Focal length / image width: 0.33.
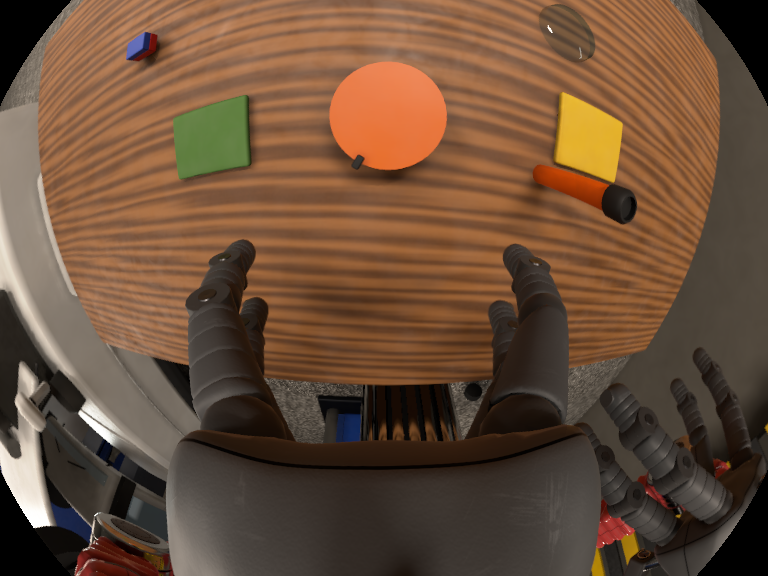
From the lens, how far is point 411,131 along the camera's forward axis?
0.204 metres

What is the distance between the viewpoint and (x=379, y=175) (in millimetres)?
273

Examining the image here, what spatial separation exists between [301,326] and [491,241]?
0.309m

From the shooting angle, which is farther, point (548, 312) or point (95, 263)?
point (95, 263)

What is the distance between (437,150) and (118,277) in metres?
0.634

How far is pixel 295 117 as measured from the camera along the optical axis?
0.231m

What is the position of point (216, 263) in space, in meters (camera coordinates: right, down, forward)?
(-0.072, -0.011, 0.094)

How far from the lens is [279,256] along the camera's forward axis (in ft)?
1.062

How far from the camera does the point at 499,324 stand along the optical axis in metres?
0.123

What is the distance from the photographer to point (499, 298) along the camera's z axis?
367mm

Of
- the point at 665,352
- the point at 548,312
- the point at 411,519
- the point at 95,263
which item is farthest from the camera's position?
the point at 665,352

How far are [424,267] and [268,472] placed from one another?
12.71 inches

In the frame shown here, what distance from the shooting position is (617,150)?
0.730ft

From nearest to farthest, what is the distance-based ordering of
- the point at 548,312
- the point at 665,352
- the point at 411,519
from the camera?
the point at 411,519, the point at 548,312, the point at 665,352

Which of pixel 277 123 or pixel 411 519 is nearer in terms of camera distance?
pixel 411 519

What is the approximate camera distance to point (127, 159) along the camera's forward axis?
218mm

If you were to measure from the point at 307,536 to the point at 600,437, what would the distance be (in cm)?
409.5

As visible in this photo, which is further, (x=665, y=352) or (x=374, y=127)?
(x=665, y=352)

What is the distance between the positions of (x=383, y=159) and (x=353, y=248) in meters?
0.130

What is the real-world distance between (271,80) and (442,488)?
0.343 metres

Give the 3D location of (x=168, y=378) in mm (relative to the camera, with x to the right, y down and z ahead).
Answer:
(-1586, 666, 1331)

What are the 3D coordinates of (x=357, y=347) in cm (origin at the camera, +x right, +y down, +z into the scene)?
(-4.4, 9.8, 41.4)

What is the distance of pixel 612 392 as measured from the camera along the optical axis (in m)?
0.081
